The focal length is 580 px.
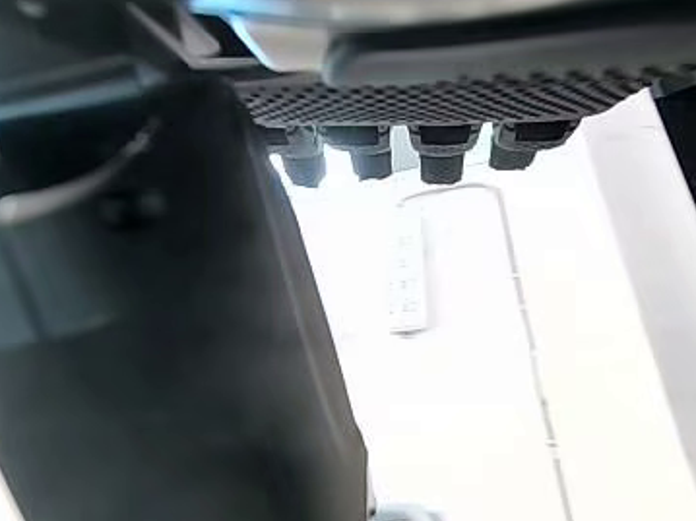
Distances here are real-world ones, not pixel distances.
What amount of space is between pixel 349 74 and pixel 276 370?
1.25 inches

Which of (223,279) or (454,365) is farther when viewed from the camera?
(454,365)

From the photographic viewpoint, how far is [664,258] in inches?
10.26

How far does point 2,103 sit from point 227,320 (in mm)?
26

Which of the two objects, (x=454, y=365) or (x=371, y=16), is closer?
(x=371, y=16)

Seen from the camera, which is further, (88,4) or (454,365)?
(454,365)

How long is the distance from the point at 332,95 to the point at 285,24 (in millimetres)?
25

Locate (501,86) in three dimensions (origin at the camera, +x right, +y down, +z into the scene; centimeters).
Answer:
(2.0, -2.3, 7.6)

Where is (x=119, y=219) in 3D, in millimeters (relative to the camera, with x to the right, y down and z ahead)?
(-20, -3, 52)

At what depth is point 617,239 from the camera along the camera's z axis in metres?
0.275

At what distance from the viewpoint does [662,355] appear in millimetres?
241

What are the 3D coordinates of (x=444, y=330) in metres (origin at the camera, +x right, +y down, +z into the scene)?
(0.103, 0.077, 0.629)

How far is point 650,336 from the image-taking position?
24.7 centimetres

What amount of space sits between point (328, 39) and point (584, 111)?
50 millimetres

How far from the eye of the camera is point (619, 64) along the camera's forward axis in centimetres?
6.0

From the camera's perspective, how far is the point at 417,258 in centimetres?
68.2

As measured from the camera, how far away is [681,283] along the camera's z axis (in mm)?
253

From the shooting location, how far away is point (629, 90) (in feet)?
0.256

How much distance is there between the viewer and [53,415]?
52mm

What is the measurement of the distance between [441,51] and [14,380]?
0.156 ft

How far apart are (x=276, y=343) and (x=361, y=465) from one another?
0.085 ft
